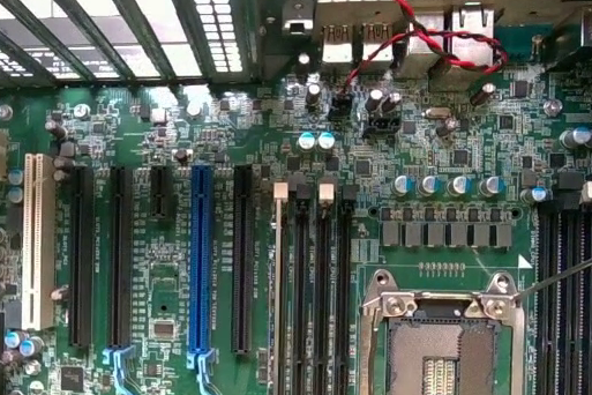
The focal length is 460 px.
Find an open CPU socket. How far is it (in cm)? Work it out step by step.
Location: (440, 371)
Edge pixels: (359, 382), (523, 385)
Span in pixels = √((523 - 359)² + (385 - 382)²) = 164 px
True span ≈ 7.7 cm
Distance from the camera = focal length × true span / span in pixels = 460 × 7.7 / 164 = 21.6 cm
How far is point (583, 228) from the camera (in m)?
0.21
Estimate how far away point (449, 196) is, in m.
0.22
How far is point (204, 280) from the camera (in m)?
0.22
